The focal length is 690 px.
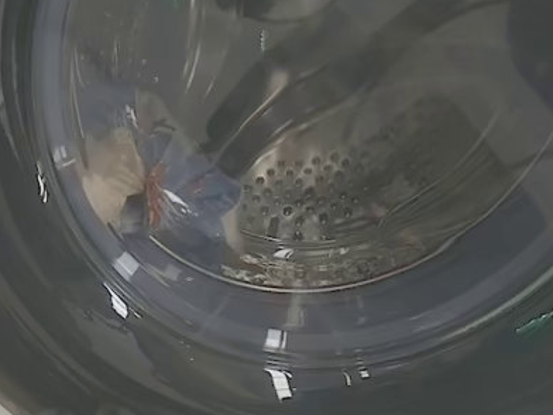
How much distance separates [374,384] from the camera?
418 millimetres

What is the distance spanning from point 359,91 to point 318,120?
0.077ft

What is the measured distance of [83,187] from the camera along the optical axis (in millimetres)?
400

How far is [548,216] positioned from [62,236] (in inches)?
10.05

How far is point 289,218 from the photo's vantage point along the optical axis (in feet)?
1.324

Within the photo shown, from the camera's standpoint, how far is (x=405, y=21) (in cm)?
36.7

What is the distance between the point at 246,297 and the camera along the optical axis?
420 mm

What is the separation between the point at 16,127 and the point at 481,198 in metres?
0.245

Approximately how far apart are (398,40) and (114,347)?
21.6 cm

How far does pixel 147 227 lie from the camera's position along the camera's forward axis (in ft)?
1.338

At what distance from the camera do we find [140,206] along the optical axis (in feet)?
1.323

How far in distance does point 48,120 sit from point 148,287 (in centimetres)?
11.5

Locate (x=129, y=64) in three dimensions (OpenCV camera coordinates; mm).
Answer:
(-76, -75, 374)

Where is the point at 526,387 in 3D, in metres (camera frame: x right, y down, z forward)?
(0.134, 0.098, 0.400)

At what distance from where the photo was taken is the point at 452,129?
38.4 cm

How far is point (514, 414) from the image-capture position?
0.401m

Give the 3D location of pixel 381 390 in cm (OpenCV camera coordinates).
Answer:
(6.2, 10.6, 41.5)
